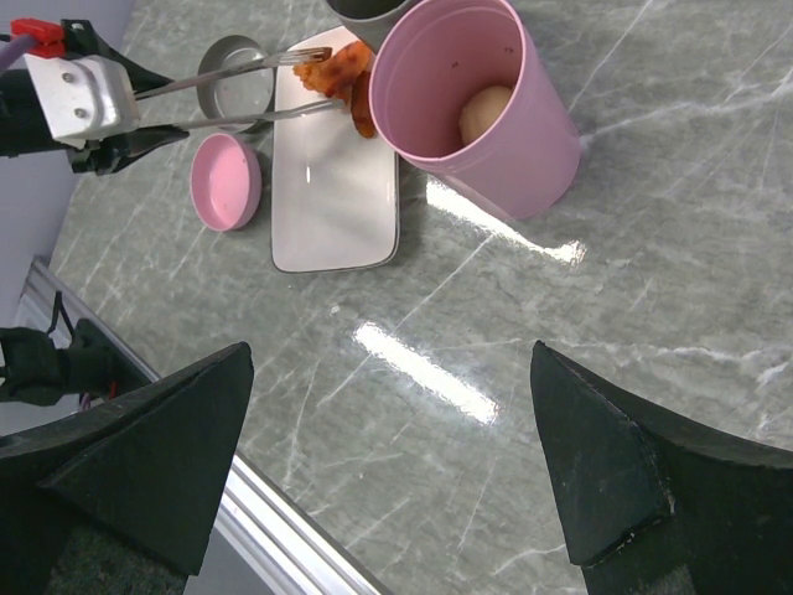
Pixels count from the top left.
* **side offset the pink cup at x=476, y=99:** 6.2 cm right.
